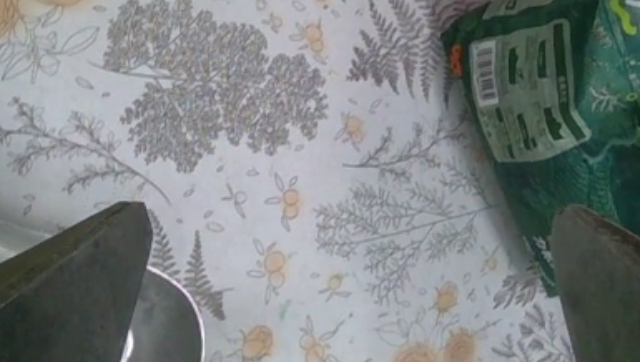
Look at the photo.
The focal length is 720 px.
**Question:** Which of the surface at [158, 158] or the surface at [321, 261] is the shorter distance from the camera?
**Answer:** surface at [158, 158]

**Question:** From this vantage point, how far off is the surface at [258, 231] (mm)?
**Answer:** 395

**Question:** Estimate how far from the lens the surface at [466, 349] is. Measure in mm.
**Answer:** 483

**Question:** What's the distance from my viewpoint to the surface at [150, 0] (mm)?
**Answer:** 359

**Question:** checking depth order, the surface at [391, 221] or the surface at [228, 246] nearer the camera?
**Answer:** surface at [228, 246]

